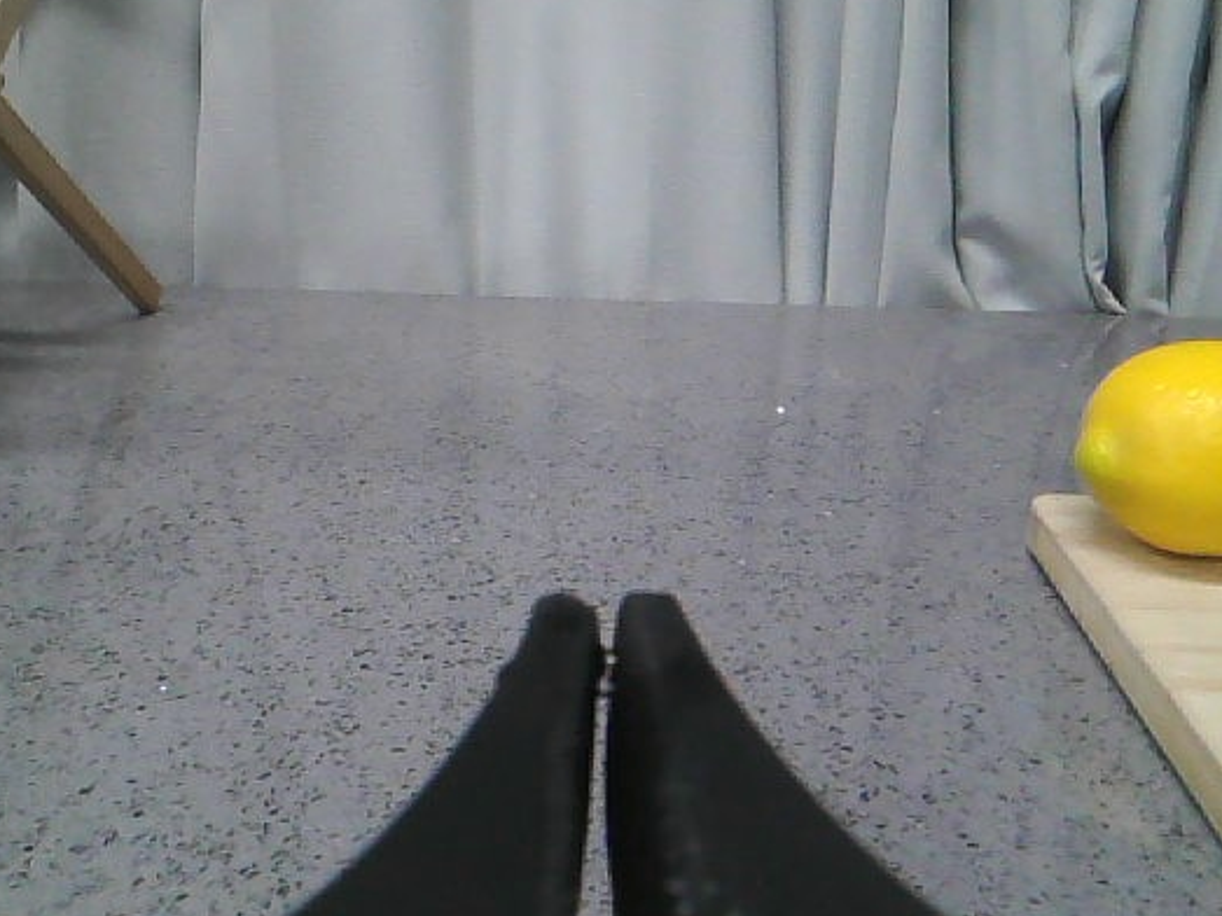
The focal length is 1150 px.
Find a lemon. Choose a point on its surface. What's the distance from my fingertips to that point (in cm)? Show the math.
Where the fingertips would meet: pixel (605, 674), depth ≈ 11.6 cm
Lemon: pixel (1218, 442), depth ≈ 32.2 cm
Ahead = object depth − fingertip depth = 32.2 − 11.6 = 20.6 cm
Right of the fingertips ≈ 16.9 cm
Down from the fingertips ≈ -0.7 cm
Straight-line distance = √(ahead² + right² + down²) = √(20.6² + 16.9² + (-0.7)²) = 26.7 cm
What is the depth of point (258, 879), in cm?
24.2
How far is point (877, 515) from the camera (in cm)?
41.8
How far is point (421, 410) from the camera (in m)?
0.518
